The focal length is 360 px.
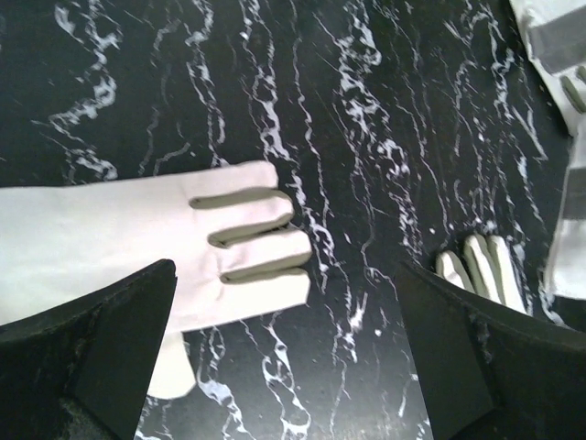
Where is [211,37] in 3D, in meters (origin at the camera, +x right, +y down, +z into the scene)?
(-0.075, -0.186, 0.356)

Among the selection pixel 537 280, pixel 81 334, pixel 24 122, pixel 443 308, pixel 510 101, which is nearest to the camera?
pixel 81 334

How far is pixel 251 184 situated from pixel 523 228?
334mm

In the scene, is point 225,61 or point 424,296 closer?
point 424,296

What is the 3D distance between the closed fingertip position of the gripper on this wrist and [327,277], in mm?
199

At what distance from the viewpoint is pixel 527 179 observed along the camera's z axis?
1.458 ft

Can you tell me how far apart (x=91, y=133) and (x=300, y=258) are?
211 mm

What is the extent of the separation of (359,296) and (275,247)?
9.9cm

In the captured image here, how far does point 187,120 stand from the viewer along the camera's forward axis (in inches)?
13.05

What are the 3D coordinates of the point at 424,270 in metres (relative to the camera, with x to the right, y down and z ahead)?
(0.049, 0.017, 0.127)

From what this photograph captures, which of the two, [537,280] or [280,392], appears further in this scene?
[537,280]

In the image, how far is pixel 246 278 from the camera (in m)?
0.303

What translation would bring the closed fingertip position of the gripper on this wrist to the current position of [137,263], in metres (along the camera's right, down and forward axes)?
(-0.117, 0.013, 0.134)

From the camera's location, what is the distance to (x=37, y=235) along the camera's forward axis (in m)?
0.266

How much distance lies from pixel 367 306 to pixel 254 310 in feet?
0.376

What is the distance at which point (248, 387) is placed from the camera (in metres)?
0.302

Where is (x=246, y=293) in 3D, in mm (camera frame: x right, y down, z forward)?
(-33, 59, 301)

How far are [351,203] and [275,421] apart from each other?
21.1 centimetres

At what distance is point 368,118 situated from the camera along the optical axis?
39.1 cm

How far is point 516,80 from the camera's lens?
475 millimetres

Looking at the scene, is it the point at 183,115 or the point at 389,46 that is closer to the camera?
the point at 183,115

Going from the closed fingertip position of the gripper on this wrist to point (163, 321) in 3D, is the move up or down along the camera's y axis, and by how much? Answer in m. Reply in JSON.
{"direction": "down", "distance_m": 0.019}

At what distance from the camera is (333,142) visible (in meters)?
0.373

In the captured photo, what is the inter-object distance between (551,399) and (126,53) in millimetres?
378

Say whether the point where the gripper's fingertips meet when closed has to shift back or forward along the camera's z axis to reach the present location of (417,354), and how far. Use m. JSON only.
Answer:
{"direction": "back", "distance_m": 0.025}

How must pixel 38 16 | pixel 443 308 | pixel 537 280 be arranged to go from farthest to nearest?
pixel 537 280
pixel 38 16
pixel 443 308

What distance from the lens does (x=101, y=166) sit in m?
0.302
